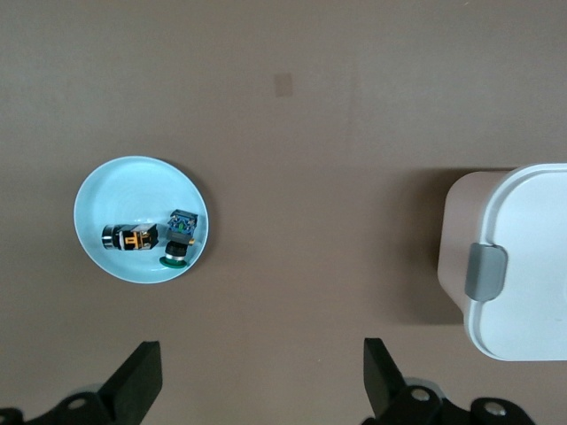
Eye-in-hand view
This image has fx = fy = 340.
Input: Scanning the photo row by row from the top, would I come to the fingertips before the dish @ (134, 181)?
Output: no
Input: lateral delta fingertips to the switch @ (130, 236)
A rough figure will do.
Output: left: 202 mm
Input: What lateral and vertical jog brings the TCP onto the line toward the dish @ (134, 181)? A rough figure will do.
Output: left: 204 mm; up: 83 mm
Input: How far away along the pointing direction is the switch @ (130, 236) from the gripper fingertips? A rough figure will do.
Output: 302 mm
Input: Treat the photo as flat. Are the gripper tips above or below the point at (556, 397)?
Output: above
